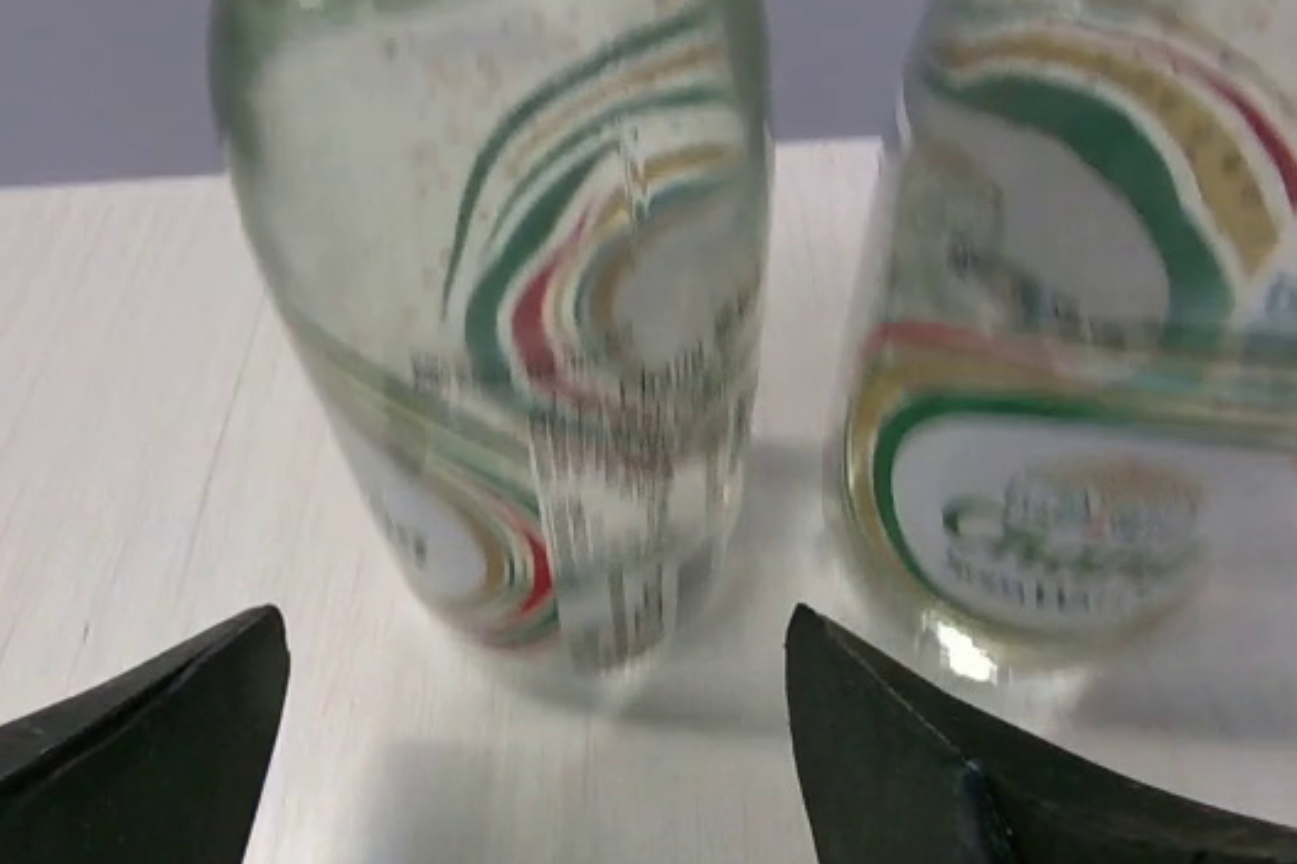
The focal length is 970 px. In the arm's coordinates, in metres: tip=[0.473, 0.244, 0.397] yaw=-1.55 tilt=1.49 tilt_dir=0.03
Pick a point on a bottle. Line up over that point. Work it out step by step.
Bottle: at (500, 139)
Spot straight below the gripper: (531, 634)
Error right in the image ≈ 0.008 m (measured in the arm's xy plane; from this camera angle, the point appears left of the landing spot)
Error up in the image ≈ 0.011 m
Image right, in the arm's axes = (cos(yaw), sin(yaw)) = (cos(-1.55), sin(-1.55)) = (0.021, -1.000)
Image up, in the arm's axes = (-sin(yaw), cos(yaw)) = (1.000, 0.021)
Move = error right × image right + error up × image up = 0.008 × (0.021, -1.000) + 0.011 × (1.000, 0.021) = (0.011, -0.008) m
New position = tip + move = (0.473, 0.244) + (0.011, -0.008) = (0.484, 0.236) m
Distance to move = √(0.011² + (-0.008)²) = 0.014 m
Lined up before the move (within 0.02 m)? 0.014 < 0.02, so yes
